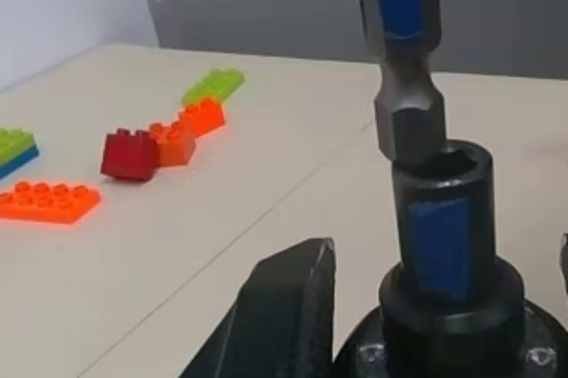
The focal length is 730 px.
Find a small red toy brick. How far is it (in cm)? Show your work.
Pixel: (129, 151)
Edges: (103, 151), (158, 158)
Size in the image = sqrt((158 - 103)^2 + (158 - 151)^2) = 55 px
Physical size: about 3.4 cm
Distance = focal length * physical size / size in the image = 730 * 3.4 / 55 = 45.1 cm
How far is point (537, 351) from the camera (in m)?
0.084
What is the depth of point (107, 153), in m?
0.453
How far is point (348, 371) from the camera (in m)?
0.085
